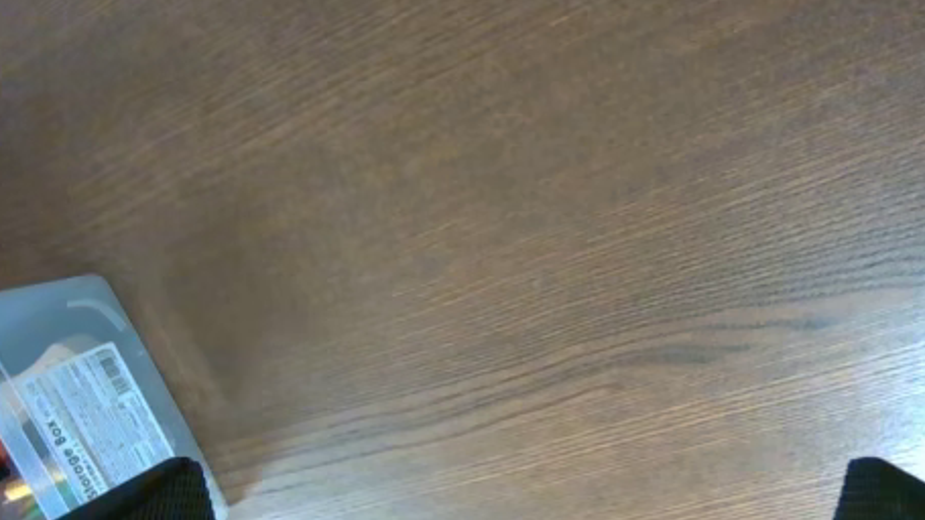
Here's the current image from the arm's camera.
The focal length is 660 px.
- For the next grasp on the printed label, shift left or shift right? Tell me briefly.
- Left, that's it.
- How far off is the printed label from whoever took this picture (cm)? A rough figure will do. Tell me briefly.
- Roughly 32 cm.
